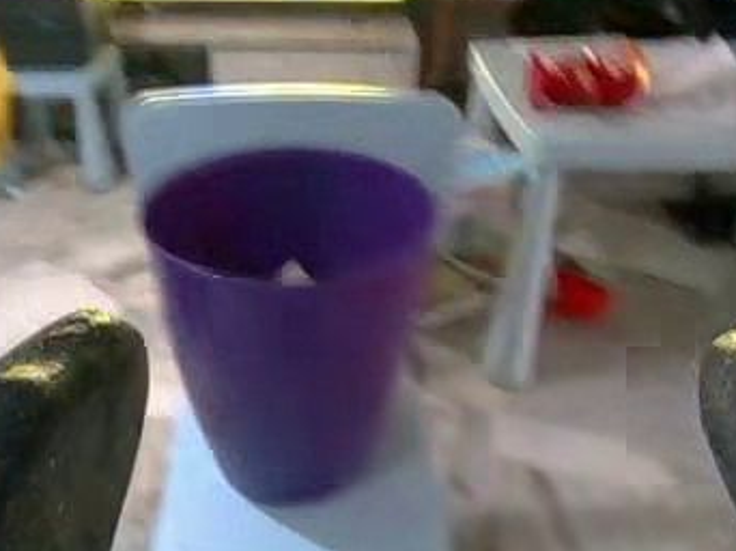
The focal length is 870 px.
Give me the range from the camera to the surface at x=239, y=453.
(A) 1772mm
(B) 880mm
(B) 880mm
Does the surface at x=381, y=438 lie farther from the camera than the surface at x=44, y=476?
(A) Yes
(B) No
(A) Yes
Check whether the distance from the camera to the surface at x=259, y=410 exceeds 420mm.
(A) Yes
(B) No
(A) Yes
